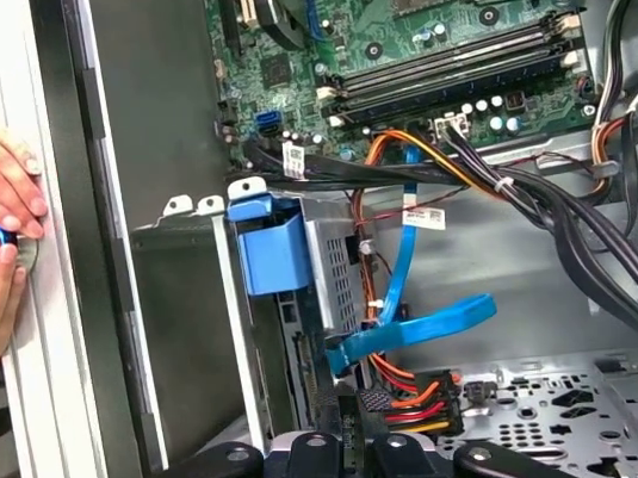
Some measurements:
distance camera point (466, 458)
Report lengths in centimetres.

approximately 10.2 cm

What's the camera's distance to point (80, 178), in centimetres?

approximately 20.3 cm

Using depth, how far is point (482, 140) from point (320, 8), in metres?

approximately 0.147 m

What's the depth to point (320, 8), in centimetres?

approximately 33.0 cm

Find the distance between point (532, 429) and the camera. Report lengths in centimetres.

approximately 23.5 cm

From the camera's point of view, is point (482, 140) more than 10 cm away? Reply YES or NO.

YES

